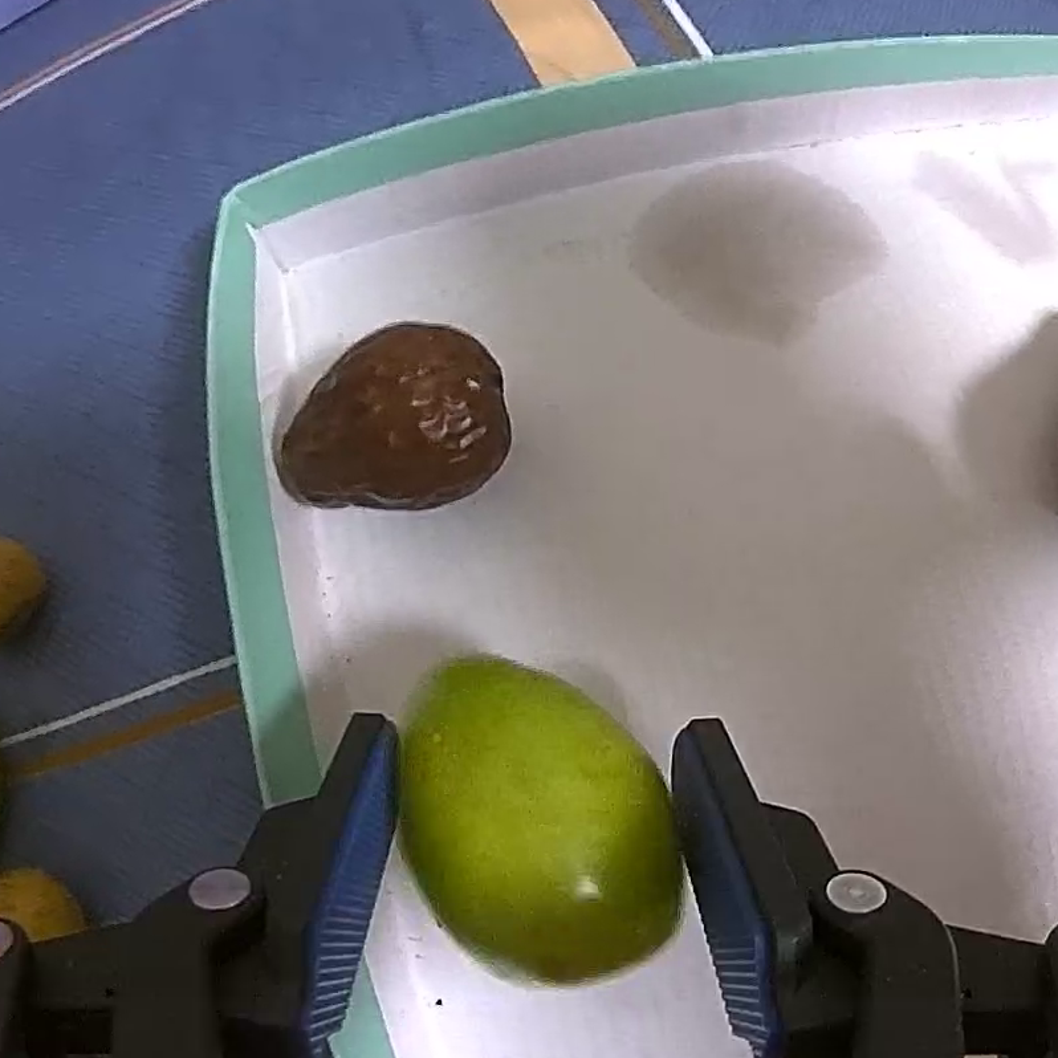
Q: The green mango located at (538, 823): how wide in cm?
A: 3.4 centimeters
Q: Say the depth of the dark wrinkled fruit located at (406, 422). In cm, please.
A: 13.8 centimeters
Q: Tell me how far into the scene the green mango located at (538, 823) sits, measured from the camera. In cm, please.
A: 9.0 centimeters
